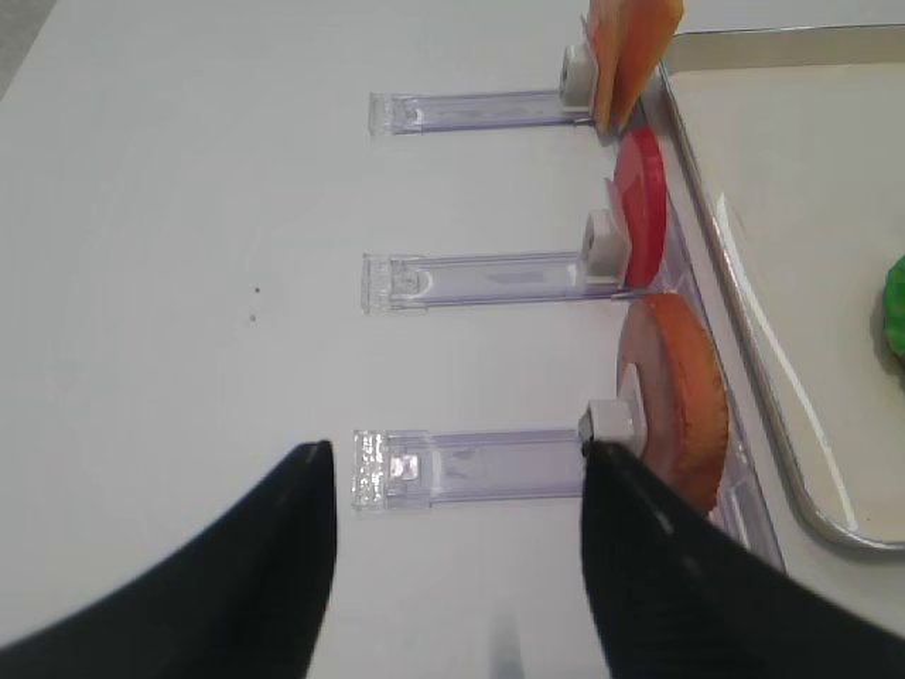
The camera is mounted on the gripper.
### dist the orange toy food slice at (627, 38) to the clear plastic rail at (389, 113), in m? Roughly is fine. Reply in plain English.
I'd say 0.17 metres.

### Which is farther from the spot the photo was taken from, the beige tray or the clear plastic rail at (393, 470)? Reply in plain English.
The beige tray lies farther out.

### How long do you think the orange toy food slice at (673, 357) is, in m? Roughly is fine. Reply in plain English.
Maybe 0.08 metres.

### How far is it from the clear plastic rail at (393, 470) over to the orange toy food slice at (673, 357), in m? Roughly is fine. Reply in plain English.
They're about 0.15 metres apart.

